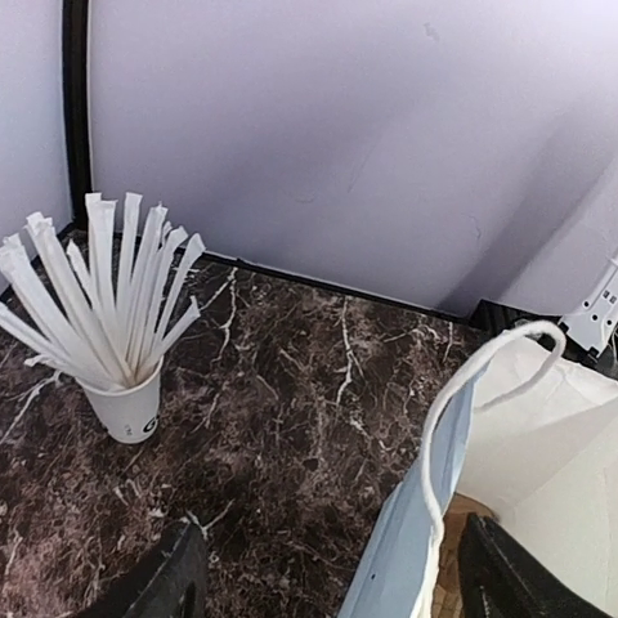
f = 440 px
The bag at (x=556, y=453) lies at roughly 298 mm from the camera.
To line up with the bag, the gripper must shift right.
